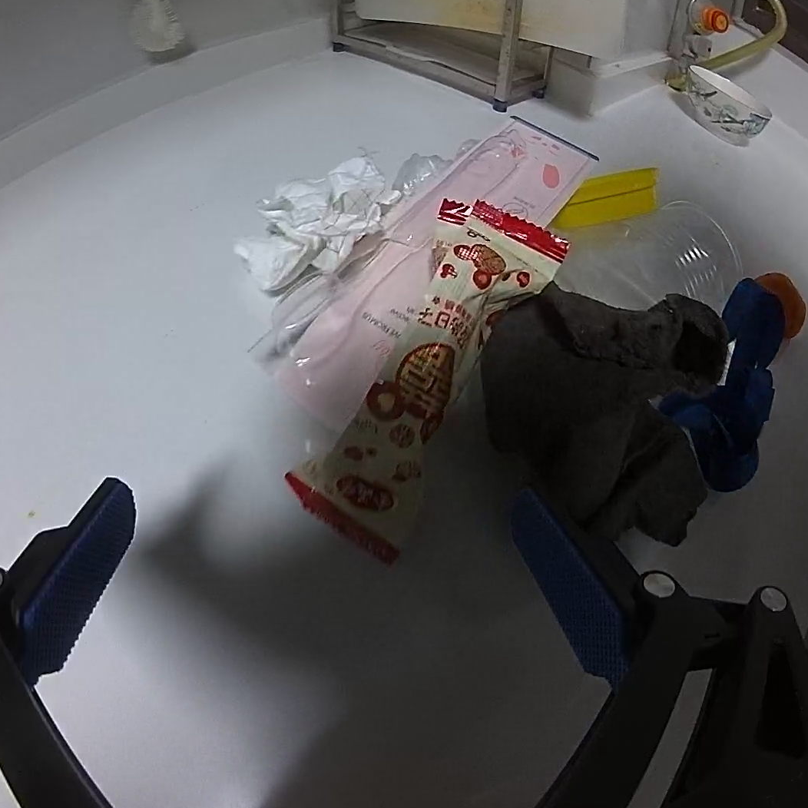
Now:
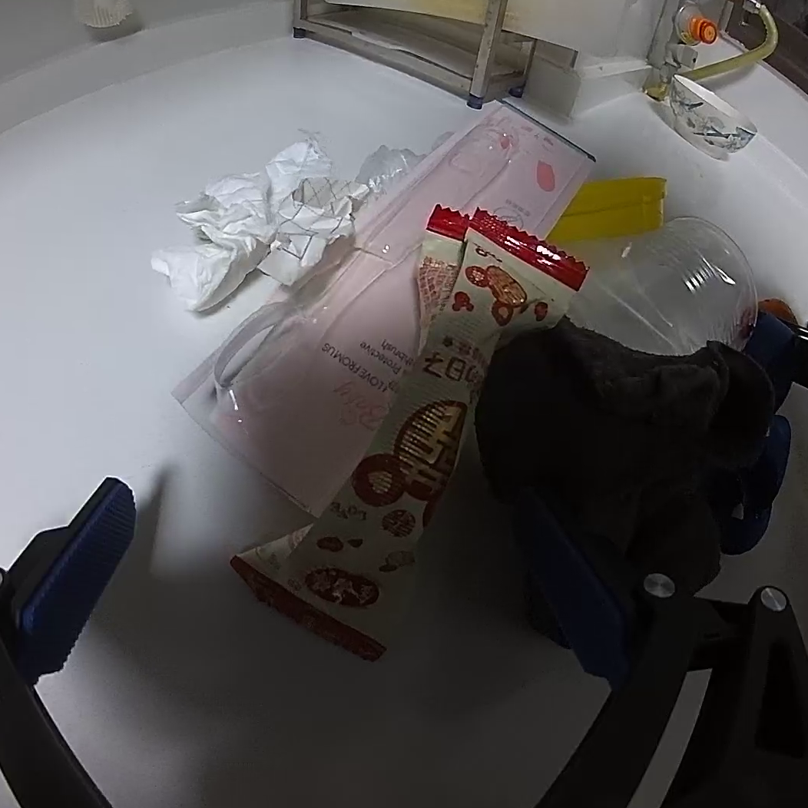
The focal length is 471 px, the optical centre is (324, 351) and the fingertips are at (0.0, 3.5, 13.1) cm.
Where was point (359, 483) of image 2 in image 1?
[371, 404]
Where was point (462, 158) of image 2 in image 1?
[477, 164]
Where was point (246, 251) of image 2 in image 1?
[314, 247]
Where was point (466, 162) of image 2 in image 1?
[480, 167]
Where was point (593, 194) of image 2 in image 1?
[592, 187]
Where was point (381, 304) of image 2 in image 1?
[406, 280]
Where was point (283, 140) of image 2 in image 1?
[341, 154]
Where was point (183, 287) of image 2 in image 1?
[259, 271]
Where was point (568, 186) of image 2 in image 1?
[570, 182]
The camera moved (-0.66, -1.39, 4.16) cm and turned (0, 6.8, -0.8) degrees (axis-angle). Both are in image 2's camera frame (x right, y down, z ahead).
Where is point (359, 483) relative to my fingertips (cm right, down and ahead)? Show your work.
In image 1: (371, 404)
Lens distortion: small
Corrected for the turn = (371, 404) rotated by (0, -6.8, 0.8) degrees = (314, 404)
Shift in y = 404 - 483 = -79 px
Pixels from centre = 404 - 351 = 53 px
Depth = (focal length · move down - pixels from centre · move ahead) / shift = (471 · (-1.39) - 53 · 4.16) / (-79) = (-654.69 - 220.48) / (-79) = -875.17 / (-79) = 11.1 cm
Right of the camera = (x - centre x) · depth / focal length = (359 - 324) · 11.1 / 471 = 0.8 cm
Down from the camera = (y - centre y) · depth / focal length = (483 - 351) · 11.1 / 471 = 3.1 cm
From the fingertips = (right, down, depth) - fingertips = (0.8, 3.1, 11.1) - (0.0, 3.5, 13.1) = (0.8, -0.4, -2.0) cm
Between the fingers? yes
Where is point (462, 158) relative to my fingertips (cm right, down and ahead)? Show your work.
In image 1: (477, 164)
Lens distortion: large, but it mostly cancels out here
Corrected for the turn = (477, 164) rotated by (0, -6.8, 0.8) degrees = (420, 171)
Shift in x = 420 - 462 = -42 px
Pixels from centre = 420 - 324 = 96 px
Depth = (focal length · move right - pixels from centre · move ahead) / shift = (471 · (-0.66) - 96 · 4.16) / (-42) = (-310.86 - 399.36) / (-42) = -710.22 / (-42) = 16.9 cm
Right of the camera ≈ 5.4 cm
Down from the camera ≈ -7.6 cm
From the fingertips = (right, down, depth) - fingertips = (5.4, -7.6, 16.9) - (0.0, 3.5, 13.1) = (5.4, -11.1, 3.8) cm
Between the fingers? no
